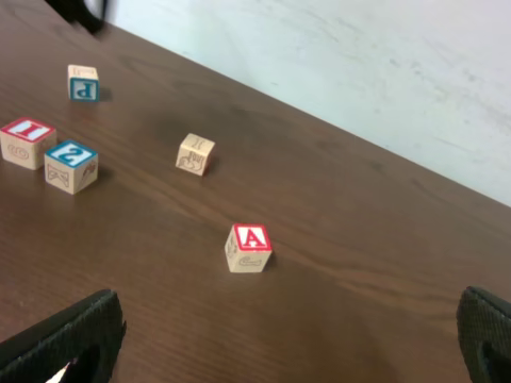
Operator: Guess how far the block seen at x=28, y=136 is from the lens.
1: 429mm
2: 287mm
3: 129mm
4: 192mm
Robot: 2
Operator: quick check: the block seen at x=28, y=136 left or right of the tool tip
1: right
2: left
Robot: 2
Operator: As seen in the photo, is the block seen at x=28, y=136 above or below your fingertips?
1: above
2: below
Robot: 1
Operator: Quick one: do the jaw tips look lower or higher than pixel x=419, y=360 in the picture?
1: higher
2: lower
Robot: 1
